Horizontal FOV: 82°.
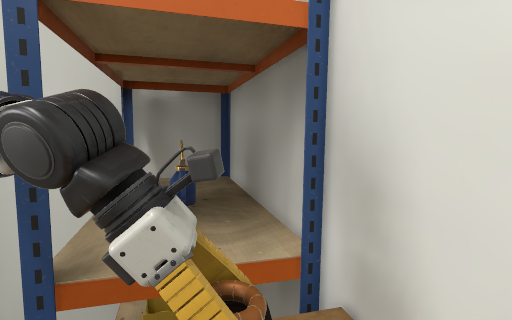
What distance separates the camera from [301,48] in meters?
0.589

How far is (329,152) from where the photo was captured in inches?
19.29

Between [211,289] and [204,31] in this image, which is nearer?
[211,289]

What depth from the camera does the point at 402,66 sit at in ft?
1.088

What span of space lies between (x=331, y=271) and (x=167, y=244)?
34.5cm

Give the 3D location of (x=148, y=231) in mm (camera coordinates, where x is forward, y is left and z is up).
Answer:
(229, 84, -56)

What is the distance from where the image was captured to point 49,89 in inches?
47.31

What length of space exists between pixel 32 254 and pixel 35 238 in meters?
0.022

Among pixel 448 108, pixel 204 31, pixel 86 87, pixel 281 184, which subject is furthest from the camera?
pixel 86 87

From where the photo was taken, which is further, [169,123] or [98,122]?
[169,123]

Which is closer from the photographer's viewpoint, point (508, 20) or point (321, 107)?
point (508, 20)

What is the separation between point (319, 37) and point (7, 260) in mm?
1497

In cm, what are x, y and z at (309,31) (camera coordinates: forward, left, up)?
(47.1, -8.6, 20.7)

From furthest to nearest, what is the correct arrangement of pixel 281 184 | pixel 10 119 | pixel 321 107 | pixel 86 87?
pixel 86 87
pixel 281 184
pixel 321 107
pixel 10 119

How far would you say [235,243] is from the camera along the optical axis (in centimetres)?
56.3

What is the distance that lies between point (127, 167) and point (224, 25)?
1.346ft

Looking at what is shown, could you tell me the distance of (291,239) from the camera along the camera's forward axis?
588mm

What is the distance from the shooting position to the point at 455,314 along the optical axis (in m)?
0.274

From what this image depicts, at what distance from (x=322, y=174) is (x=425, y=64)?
245 mm

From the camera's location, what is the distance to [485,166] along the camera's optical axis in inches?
9.65

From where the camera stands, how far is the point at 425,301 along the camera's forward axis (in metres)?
0.306

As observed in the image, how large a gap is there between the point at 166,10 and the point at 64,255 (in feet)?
1.423

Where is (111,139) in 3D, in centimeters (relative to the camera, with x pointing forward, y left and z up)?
(25.9, 12.8, 1.8)
